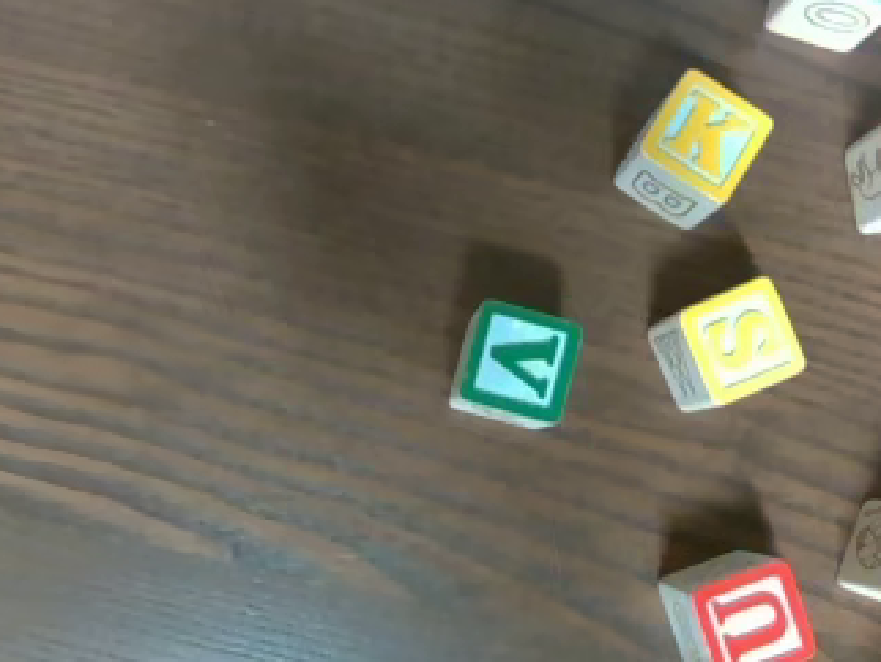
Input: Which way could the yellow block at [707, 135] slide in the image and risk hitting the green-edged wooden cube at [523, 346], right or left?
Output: Left
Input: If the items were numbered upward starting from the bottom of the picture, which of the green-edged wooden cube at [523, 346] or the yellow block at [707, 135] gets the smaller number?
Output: The green-edged wooden cube
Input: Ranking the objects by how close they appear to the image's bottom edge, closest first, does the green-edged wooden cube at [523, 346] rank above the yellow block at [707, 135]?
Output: Yes
